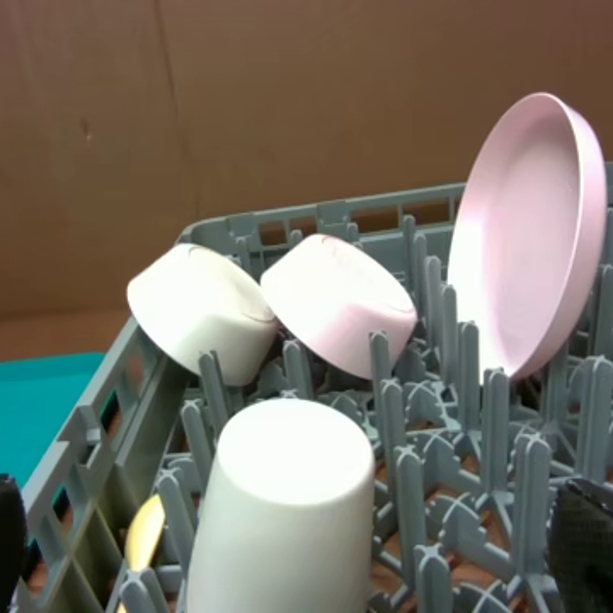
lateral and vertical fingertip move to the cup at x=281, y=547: 0 centimeters to the left and 8 centimeters down
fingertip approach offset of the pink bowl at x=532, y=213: 29 centimeters
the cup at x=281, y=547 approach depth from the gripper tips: 6 centimeters
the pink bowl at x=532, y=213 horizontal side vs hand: right
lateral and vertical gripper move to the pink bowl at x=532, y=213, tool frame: 16 centimeters to the right and 3 centimeters down
